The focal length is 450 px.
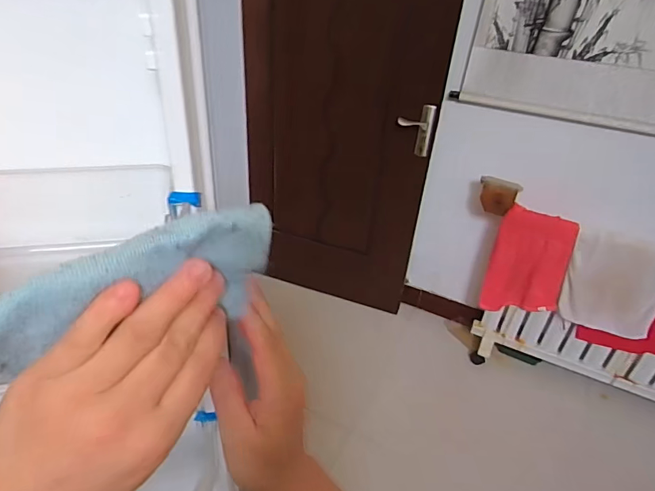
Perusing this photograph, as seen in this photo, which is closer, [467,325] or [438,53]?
[438,53]

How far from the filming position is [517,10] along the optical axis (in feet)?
4.791

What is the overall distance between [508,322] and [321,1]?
1.488 metres

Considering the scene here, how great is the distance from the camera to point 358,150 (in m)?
1.830

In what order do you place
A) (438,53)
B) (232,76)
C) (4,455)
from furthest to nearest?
(438,53)
(232,76)
(4,455)

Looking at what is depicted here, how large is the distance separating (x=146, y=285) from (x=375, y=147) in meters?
1.636

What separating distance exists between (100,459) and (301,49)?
1.798 metres

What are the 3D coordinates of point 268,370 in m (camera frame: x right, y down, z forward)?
(-0.040, 0.085, 0.303)

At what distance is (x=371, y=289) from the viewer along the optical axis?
2.170 m

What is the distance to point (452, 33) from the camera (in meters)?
1.500

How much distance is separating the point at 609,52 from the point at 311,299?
63.94 inches

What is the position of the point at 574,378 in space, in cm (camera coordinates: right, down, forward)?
(105.3, 56.8, 194.6)

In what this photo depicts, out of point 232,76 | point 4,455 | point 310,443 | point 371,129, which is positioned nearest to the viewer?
point 4,455

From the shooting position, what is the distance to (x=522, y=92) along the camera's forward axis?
1563mm

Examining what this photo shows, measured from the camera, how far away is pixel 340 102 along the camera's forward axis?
1785 millimetres

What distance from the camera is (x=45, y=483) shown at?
195 mm

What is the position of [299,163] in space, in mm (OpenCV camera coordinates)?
(-129, -372, 2026)

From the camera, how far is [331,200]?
6.654ft

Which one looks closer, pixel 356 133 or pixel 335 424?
pixel 356 133

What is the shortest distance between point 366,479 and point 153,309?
2.066m

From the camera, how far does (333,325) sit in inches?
90.72

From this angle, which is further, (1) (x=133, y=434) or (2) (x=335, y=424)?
(2) (x=335, y=424)

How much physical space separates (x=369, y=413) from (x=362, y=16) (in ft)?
5.455
